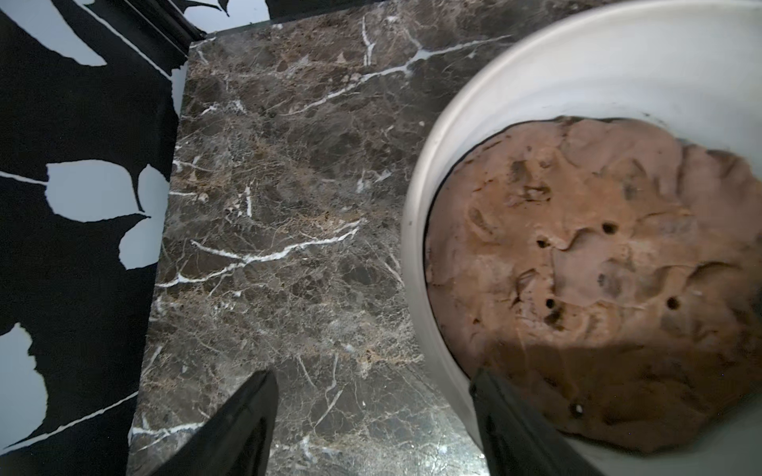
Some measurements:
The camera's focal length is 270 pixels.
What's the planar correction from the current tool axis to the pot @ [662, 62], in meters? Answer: Right 0.150m, up 0.099m
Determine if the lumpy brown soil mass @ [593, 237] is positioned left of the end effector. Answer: No
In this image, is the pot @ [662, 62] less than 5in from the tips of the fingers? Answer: No
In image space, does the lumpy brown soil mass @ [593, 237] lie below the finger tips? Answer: No
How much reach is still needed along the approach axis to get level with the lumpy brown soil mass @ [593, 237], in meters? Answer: Approximately 0.072m
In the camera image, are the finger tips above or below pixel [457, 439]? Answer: Above
